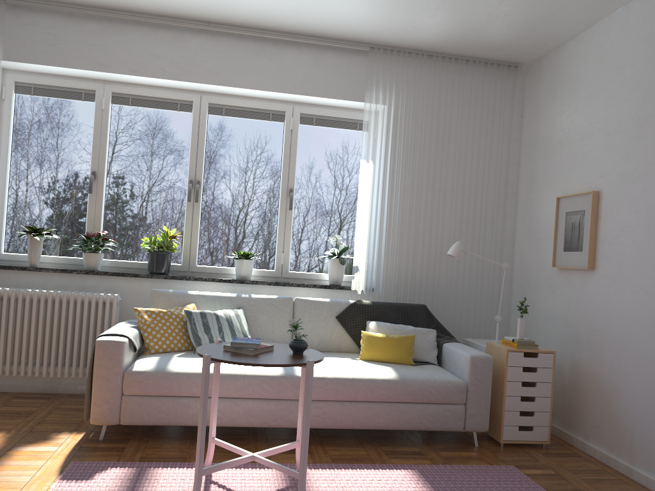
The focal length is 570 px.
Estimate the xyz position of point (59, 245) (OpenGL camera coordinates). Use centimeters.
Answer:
(-213, 8, -451)

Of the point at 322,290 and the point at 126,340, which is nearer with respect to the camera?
the point at 126,340

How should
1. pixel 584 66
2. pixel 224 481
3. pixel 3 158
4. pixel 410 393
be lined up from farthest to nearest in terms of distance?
pixel 3 158 → pixel 584 66 → pixel 410 393 → pixel 224 481

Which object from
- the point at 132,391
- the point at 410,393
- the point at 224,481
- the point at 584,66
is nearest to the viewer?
the point at 224,481

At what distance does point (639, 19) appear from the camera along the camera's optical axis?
3.50 m

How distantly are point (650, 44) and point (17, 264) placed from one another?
15.3 feet

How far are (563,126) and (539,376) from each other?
188 cm

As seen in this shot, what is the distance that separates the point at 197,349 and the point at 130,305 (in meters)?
1.89

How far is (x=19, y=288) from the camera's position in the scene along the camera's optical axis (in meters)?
4.13

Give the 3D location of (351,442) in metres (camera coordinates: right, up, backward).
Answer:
(0.15, -1.18, -3.59)

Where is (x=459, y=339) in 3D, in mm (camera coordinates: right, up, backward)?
(1095, -695, -4703)

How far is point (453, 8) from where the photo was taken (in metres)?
3.86

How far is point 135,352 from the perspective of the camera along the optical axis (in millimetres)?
3381

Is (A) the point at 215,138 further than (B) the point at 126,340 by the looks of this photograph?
Yes

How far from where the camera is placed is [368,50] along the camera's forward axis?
4594 mm

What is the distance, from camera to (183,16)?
4.31 m

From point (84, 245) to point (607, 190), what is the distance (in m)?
3.74

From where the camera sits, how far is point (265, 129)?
4.77 meters

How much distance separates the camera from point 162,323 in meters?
3.75

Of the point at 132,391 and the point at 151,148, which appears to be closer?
the point at 132,391

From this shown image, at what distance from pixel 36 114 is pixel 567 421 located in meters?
4.60

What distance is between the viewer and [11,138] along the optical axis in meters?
4.43

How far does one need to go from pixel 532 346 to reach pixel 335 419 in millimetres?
1403
